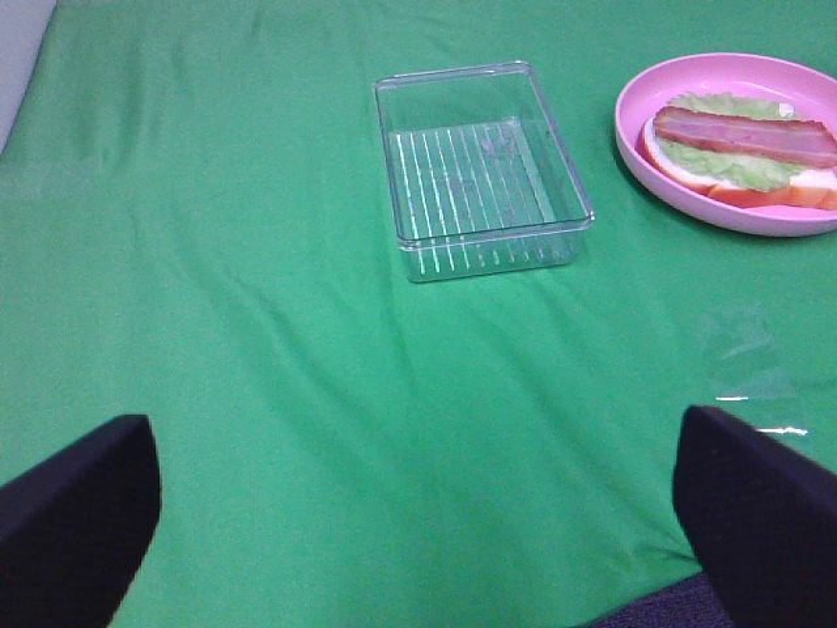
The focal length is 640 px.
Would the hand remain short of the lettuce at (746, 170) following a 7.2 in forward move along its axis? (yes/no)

Yes.

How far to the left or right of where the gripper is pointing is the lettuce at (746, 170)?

Right: 24.8 cm.

